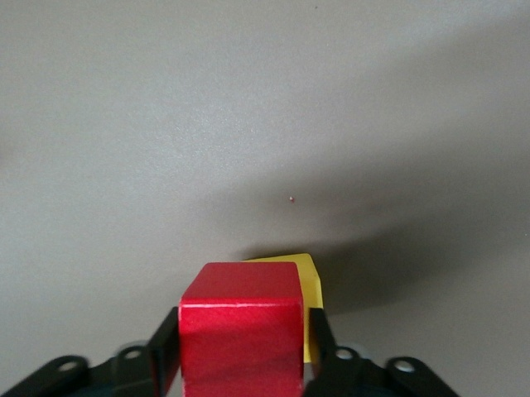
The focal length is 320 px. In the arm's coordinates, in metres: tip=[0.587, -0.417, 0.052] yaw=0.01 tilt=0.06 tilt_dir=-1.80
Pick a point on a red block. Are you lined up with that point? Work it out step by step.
Red block: pixel (242, 336)
Going straight down, the gripper lands at: (247, 323)
Offset right in the picture: about 0.000 m
Offset up in the picture: about 0.013 m (measured parallel to the ground, though from here the point appears below the landing spot)
Picture right, in the arm's axes = (cos(yaw), sin(yaw)) = (cos(0.01), sin(0.01)) = (1.000, 0.010)
Picture up, in the arm's axes = (-sin(yaw), cos(yaw)) = (-0.010, 1.000)
Move = offset right * picture right + offset up * picture up = 0.000 * (1.000, 0.010) + 0.013 * (-0.010, 1.000) = (0.000, 0.013) m
Target = tip + move = (0.587, -0.417) + (0.000, 0.013) = (0.587, -0.404) m
Length of the move = sqrt(0.000^2 + 0.013^2) = 0.013 m
Lined up (within 0.02 m)? 0.013 < 0.02, so yes
